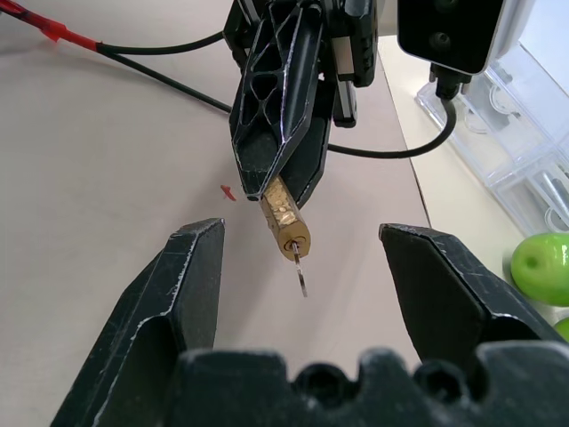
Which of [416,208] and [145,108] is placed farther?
[416,208]

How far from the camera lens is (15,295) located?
153 millimetres

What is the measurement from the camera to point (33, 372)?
0.143 meters

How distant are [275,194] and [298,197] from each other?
0.028 meters

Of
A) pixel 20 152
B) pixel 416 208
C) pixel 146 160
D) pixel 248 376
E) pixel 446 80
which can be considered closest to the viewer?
pixel 248 376

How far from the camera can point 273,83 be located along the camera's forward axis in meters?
0.114

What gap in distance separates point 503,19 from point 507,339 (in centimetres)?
11.5

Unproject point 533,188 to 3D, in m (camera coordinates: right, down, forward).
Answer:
(0.290, -0.026, 0.396)

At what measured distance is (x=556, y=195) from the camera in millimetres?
384

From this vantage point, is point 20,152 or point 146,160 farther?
point 146,160

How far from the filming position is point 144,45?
26.2 centimetres

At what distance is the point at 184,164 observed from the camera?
231mm

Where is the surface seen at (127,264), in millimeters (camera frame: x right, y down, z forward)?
(-81, 28, 182)

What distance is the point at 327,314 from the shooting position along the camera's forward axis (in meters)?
0.227

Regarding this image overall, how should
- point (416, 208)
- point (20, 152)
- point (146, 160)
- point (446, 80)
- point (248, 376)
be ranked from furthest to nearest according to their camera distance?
point (416, 208) > point (146, 160) > point (20, 152) > point (446, 80) > point (248, 376)

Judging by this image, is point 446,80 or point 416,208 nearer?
point 446,80

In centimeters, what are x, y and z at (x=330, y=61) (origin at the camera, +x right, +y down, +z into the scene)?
(2.0, -6.1, 14.2)

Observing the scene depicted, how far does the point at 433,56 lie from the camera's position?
0.471ft

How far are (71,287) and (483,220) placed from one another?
1.311 feet

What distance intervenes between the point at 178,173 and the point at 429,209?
0.828 feet

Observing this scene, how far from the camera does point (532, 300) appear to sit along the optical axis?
34.4 centimetres

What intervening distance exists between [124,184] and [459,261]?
0.608 ft

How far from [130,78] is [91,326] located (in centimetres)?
16.8
